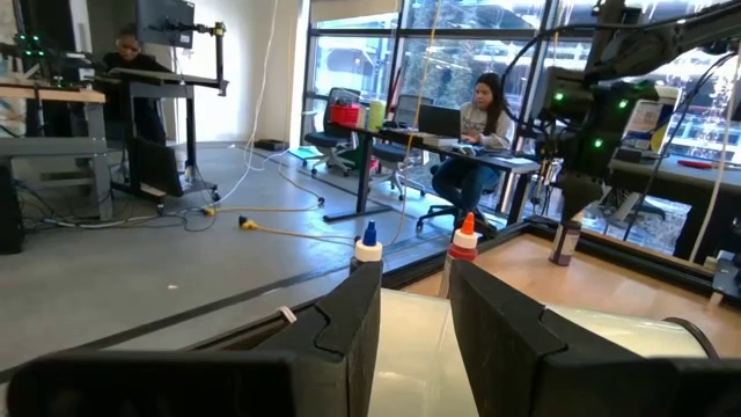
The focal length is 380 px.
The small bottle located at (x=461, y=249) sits 34 cm from the gripper's fingertips.
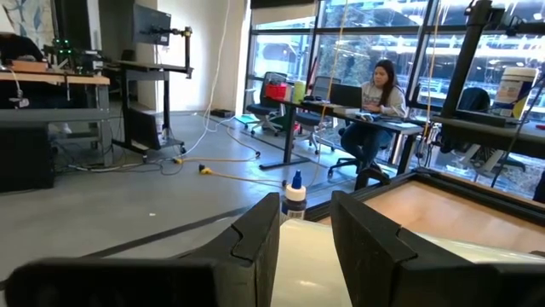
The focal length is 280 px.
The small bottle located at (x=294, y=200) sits 27 cm from the gripper's fingertips.
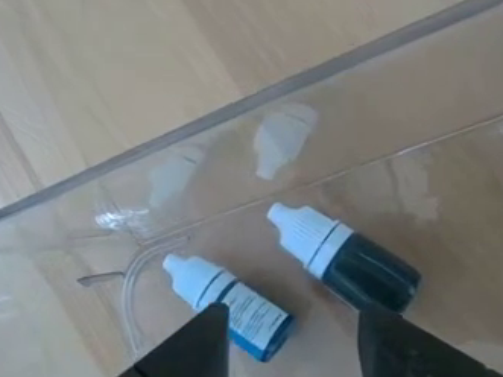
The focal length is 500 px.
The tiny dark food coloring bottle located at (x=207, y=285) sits 5 cm from the gripper's fingertips.
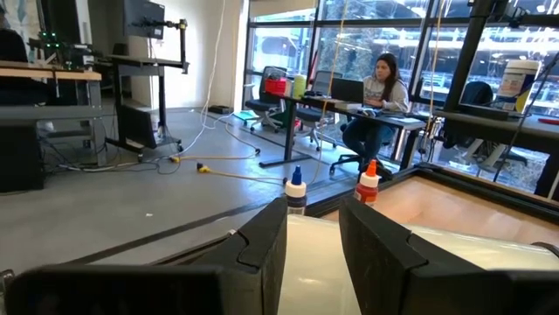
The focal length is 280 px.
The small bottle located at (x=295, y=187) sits 27 cm from the gripper's fingertips.
